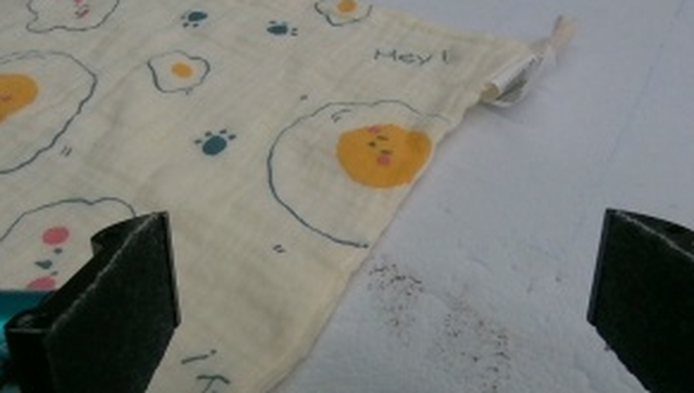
From the camera's viewpoint, the farther of the surface at column 516, row 77 and the surface at column 208, row 210 is the surface at column 516, row 77.
Measured from the camera, the surface at column 442, row 86 sits behind the surface at column 499, row 353 by 8.4 centimeters.
The actual distance between the surface at column 516, row 77 and the surface at column 499, row 353 is close to 12.8 centimeters.
Ranking the surface at column 499, row 79 and the surface at column 564, row 279 by depth, the farther comes out as the surface at column 499, row 79.
The surface at column 287, row 182 sits 19.0 centimeters from the camera.
